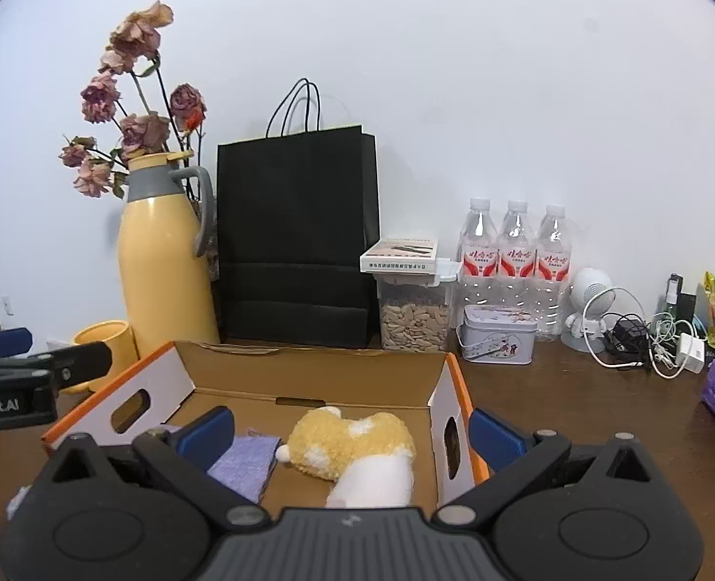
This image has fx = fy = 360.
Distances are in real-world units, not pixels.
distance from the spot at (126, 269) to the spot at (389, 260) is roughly 370 millimetres
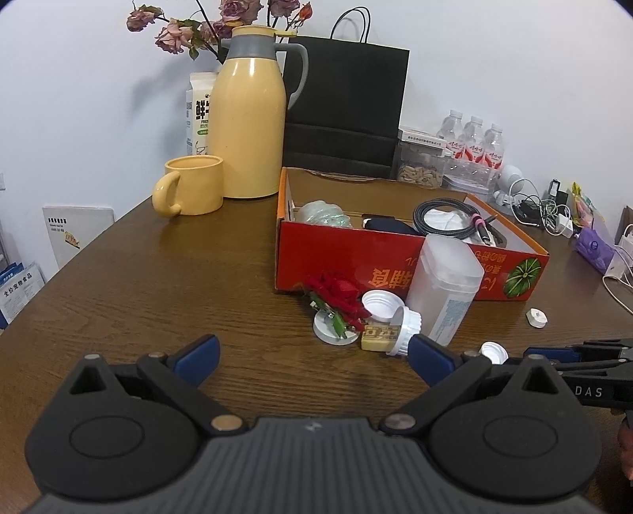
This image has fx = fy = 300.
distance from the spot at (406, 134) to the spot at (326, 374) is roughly 494 millimetres
